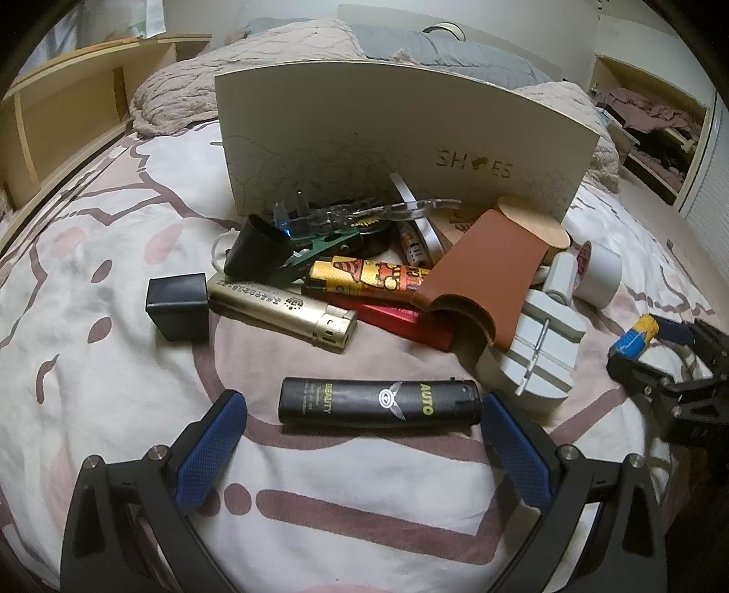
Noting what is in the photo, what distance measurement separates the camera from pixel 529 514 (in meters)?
0.073

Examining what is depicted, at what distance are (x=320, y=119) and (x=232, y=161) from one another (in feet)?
0.225

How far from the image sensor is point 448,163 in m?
0.173

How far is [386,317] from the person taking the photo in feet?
0.419

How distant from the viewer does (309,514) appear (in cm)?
7.5

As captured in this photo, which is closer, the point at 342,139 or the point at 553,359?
the point at 553,359

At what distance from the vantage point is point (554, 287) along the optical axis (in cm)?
12.5

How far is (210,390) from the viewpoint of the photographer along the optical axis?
0.101m

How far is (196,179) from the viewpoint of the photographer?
0.222 metres

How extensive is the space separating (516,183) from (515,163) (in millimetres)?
19

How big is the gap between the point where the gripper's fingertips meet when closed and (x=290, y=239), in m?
0.087

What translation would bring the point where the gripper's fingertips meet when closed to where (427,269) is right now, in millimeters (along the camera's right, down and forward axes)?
(36, -58, 18)

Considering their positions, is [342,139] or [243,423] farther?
[342,139]

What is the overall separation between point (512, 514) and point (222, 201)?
27.3 centimetres

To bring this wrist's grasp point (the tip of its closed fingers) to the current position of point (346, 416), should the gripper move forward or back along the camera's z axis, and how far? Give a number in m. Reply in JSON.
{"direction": "back", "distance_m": 0.036}

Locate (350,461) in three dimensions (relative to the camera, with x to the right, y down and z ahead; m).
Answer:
(-0.004, 0.053, 0.090)

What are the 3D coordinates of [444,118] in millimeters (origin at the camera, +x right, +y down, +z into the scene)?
(54, -127, 145)

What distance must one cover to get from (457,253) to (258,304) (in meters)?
0.098

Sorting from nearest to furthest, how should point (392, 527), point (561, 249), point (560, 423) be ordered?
1. point (392, 527)
2. point (560, 423)
3. point (561, 249)

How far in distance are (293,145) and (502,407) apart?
0.186m

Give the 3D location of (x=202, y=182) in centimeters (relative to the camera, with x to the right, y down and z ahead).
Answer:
(-15.5, -12.7, 22.0)

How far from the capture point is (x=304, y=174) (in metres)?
0.175

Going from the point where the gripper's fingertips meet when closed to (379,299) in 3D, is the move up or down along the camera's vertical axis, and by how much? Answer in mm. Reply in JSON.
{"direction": "up", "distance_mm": 41}

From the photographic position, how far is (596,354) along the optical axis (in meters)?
0.126

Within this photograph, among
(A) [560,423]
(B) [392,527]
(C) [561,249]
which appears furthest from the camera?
(C) [561,249]

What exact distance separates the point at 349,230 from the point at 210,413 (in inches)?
4.42

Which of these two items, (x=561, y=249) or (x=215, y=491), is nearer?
(x=215, y=491)
